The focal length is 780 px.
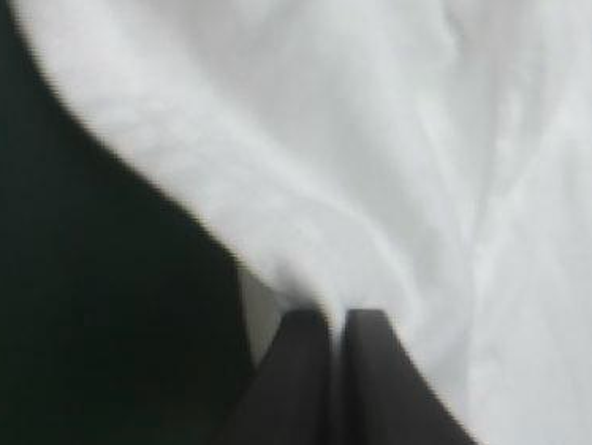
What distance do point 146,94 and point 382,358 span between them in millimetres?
101

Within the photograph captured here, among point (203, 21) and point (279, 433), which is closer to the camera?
point (279, 433)

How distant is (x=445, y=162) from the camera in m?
0.203

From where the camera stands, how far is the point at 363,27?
189 mm

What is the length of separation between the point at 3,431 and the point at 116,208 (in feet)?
0.180

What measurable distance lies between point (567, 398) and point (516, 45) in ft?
0.320

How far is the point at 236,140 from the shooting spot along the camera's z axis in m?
0.179

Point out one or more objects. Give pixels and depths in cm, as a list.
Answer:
- sleeve (228,75): 18.2 cm

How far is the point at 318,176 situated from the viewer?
0.592 feet

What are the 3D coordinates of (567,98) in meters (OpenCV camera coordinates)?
(0.076, -0.035, 0.216)

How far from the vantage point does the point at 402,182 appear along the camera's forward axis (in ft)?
0.605

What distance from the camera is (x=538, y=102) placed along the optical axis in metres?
0.211

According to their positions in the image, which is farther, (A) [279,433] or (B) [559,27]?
(B) [559,27]

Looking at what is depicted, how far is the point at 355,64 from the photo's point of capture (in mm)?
186

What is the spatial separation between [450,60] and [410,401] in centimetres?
13.6

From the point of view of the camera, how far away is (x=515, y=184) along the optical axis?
21.0cm

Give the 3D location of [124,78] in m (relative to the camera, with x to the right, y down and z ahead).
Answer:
(-0.039, -0.033, 0.177)
